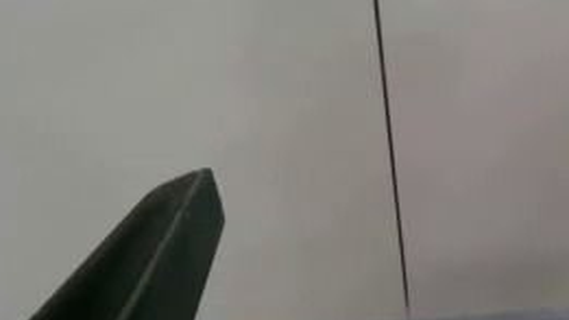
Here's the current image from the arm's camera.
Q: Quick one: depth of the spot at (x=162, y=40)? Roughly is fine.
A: approx. 44 centimetres
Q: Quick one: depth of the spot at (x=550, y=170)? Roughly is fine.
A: approx. 51 centimetres
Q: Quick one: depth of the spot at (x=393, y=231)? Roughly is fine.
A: approx. 57 centimetres
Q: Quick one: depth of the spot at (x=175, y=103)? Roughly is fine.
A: approx. 48 centimetres
